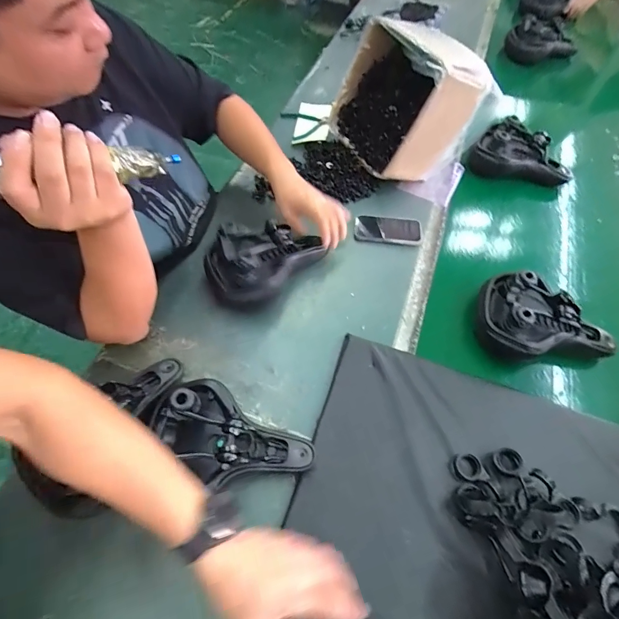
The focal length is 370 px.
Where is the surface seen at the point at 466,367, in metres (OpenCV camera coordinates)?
(0.337, 0.124, 0.792)

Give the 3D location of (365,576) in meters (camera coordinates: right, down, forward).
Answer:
(0.078, 0.371, 0.511)

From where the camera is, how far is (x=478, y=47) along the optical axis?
1.37 m

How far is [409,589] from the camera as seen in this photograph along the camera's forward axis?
1.639 ft

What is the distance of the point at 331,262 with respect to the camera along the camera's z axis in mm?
838

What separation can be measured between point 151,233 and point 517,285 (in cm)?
71.0

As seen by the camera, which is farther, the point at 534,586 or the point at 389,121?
the point at 389,121

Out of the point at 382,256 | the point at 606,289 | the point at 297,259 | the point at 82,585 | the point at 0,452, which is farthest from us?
the point at 0,452

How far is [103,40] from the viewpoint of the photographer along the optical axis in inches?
18.07

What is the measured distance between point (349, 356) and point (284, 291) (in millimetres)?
184

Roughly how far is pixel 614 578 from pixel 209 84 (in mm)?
950

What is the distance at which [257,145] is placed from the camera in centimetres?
78.4

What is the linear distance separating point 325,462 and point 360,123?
0.79 meters

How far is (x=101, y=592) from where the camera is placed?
0.51 metres

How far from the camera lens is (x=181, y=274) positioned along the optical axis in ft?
2.48

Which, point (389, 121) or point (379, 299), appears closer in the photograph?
point (379, 299)

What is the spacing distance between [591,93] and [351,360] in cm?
173.8

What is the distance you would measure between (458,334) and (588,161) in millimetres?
738

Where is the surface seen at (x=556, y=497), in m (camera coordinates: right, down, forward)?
(0.356, 0.271, 0.531)

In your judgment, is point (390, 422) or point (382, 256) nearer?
point (390, 422)

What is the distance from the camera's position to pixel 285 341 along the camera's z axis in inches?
27.79

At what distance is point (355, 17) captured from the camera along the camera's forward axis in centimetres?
134.4

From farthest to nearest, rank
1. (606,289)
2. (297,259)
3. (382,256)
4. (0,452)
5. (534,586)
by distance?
(0,452) > (606,289) > (382,256) > (297,259) > (534,586)
